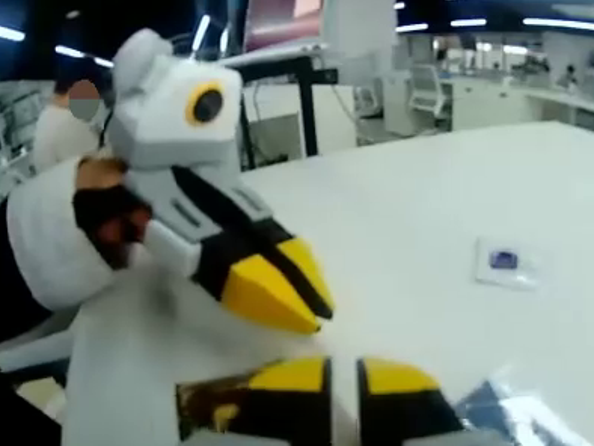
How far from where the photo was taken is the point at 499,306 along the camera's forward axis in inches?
6.62

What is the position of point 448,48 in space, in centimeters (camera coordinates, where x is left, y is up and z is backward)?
(-228.9, 278.3, -402.0)

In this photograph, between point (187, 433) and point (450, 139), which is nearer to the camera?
point (187, 433)

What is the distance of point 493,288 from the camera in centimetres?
18.4

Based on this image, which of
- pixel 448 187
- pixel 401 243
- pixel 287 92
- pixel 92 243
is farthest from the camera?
pixel 287 92

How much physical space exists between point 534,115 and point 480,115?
51.8cm

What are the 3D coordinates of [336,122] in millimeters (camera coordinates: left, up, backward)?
(-248, 652, -1972)

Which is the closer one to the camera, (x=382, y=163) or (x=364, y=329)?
(x=364, y=329)

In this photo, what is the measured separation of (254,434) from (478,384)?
12.2cm

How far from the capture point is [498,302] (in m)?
0.17

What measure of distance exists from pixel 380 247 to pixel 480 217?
0.11m

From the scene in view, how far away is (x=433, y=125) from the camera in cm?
304.8

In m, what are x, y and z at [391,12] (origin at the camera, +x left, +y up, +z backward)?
(-1.278, 3.141, -3.788)

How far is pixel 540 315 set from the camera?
15.1 centimetres

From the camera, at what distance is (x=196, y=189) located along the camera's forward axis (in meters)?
0.20

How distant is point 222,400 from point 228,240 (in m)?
0.09

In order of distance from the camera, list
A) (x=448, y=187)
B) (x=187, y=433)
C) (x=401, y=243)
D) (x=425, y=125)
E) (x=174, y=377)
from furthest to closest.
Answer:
(x=425, y=125), (x=448, y=187), (x=401, y=243), (x=174, y=377), (x=187, y=433)

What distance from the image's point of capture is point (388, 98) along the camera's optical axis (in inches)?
135.12

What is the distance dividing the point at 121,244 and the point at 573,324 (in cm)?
30.5

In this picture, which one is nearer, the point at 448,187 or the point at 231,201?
the point at 231,201

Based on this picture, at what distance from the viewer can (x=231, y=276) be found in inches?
5.82

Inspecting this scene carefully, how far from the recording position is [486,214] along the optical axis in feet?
0.90

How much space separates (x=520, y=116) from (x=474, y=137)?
7.209 ft
